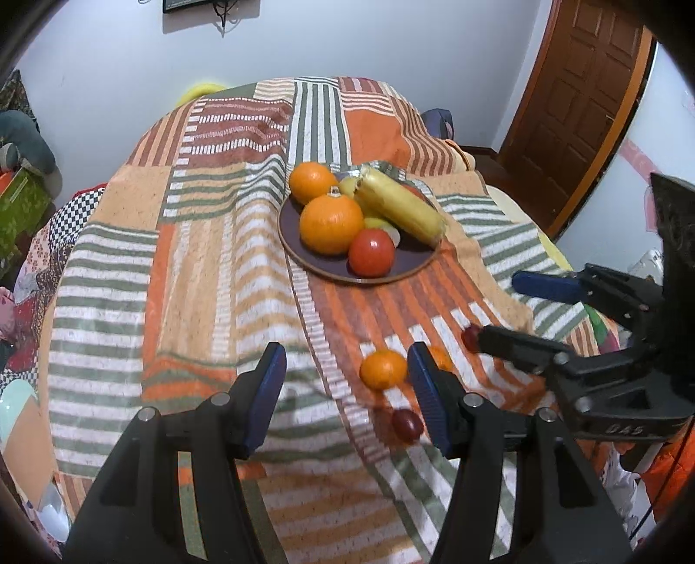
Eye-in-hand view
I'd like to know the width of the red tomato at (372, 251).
About 4.4 cm.
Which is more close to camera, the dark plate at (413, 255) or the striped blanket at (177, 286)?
The striped blanket is closer to the camera.
